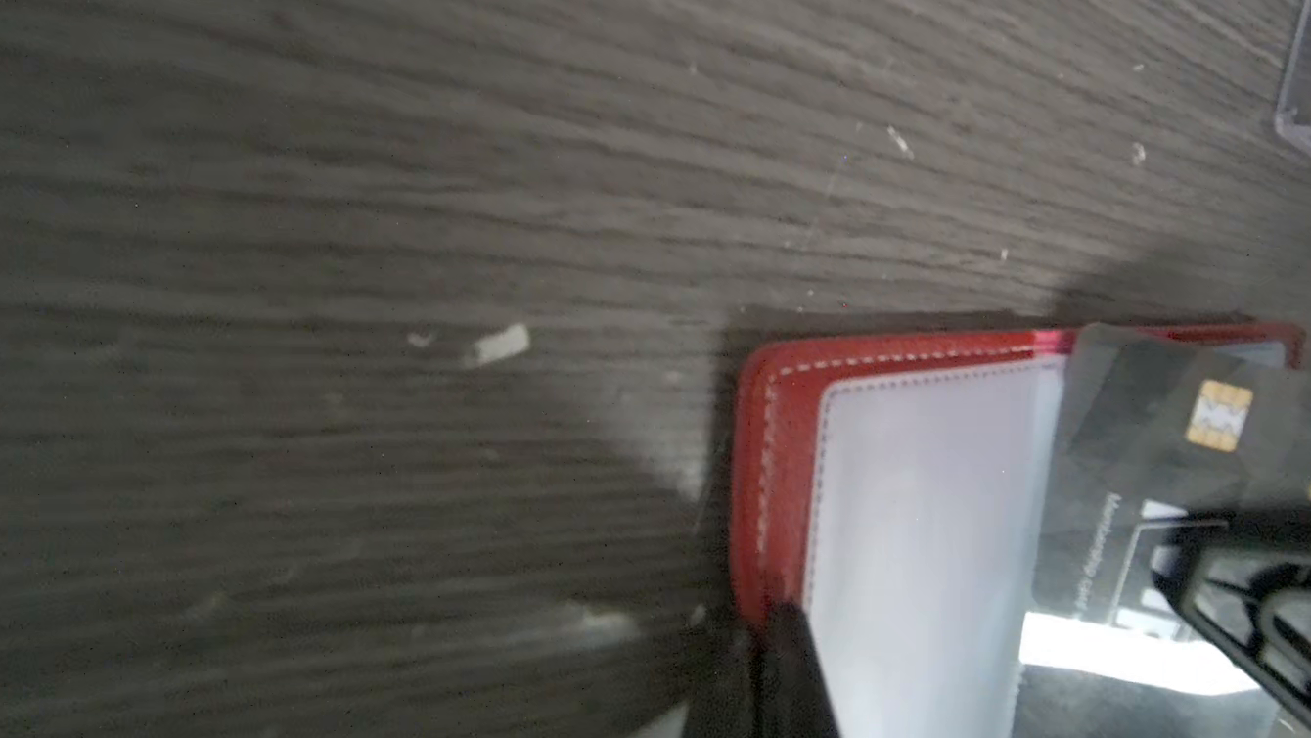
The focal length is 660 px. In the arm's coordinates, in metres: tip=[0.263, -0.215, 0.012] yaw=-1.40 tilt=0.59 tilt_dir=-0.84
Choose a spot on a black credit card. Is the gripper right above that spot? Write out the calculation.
Black credit card: pixel (1211, 438)
Going straight down, the gripper lands at: (725, 639)
Offset right in the picture ≈ 0.081 m
Offset up in the picture ≈ 0.022 m
Picture right, in the arm's axes = (cos(yaw), sin(yaw)) = (cos(-1.40), sin(-1.40)) = (0.170, -0.985)
Picture up, in the arm's axes = (-sin(yaw), cos(yaw)) = (0.985, 0.170)
Move = offset right · picture right + offset up · picture up = 0.081 · (0.170, -0.985) + 0.022 · (0.985, 0.170) = (0.035, -0.076) m
Goal = tip + move = (0.263, -0.215) + (0.035, -0.076) = (0.298, -0.291) m
Length of the move = √(0.035² + (-0.076)²) = 0.084 m
Lined up (within 0.02 m)? 0.084 ≥ 0.02, so no
